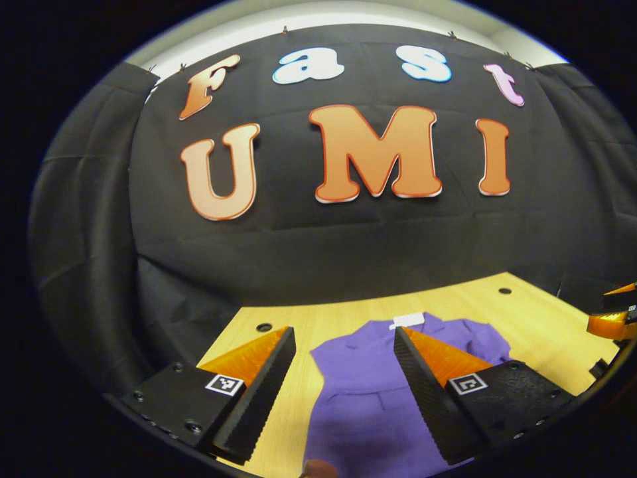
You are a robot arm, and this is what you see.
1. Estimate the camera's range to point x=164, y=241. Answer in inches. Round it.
28 inches
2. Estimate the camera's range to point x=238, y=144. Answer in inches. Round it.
22 inches
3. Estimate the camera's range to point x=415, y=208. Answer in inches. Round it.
22 inches
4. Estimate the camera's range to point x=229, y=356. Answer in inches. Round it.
4 inches
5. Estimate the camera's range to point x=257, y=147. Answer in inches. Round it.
22 inches
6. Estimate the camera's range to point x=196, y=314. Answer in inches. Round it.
31 inches
